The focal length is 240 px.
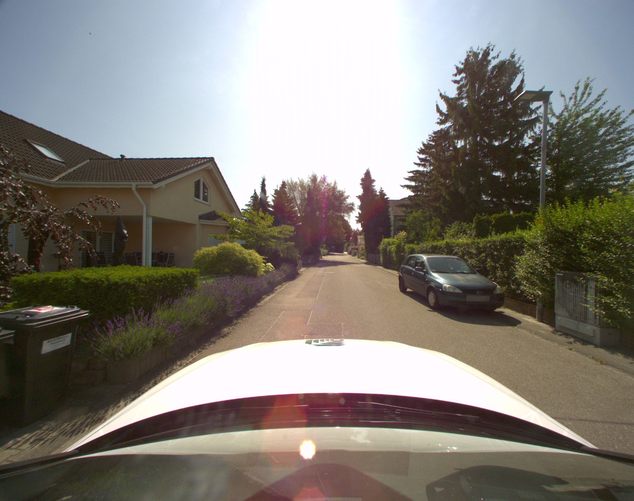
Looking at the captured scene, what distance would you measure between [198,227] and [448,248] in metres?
12.6

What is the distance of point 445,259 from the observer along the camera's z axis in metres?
7.12

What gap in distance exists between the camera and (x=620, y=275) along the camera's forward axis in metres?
3.67

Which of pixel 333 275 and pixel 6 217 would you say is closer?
pixel 6 217

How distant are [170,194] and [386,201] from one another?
26.7m

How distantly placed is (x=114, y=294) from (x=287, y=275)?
28.6 ft

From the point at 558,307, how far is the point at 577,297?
1.42 feet

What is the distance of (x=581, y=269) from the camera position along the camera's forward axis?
4.53 m

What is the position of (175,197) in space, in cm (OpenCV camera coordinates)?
(-691, -239, 1118)

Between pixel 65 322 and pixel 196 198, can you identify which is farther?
pixel 196 198

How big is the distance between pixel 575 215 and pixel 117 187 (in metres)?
13.9

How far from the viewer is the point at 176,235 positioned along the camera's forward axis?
42.7 ft

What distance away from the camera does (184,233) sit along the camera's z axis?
13.0 m

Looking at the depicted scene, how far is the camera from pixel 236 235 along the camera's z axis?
503 inches

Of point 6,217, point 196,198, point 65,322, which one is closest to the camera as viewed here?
point 65,322

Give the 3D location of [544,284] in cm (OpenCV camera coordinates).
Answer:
(471, 74, 500)

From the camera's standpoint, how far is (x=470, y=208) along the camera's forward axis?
1791cm

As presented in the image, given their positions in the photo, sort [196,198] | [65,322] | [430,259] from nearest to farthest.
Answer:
[65,322] → [430,259] → [196,198]

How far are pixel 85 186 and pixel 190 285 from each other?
29.5ft

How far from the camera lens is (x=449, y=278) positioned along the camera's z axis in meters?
5.98

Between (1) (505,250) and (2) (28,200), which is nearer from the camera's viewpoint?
(2) (28,200)

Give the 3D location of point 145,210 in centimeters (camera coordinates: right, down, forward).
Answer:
(-713, -153, 959)

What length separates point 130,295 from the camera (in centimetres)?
305
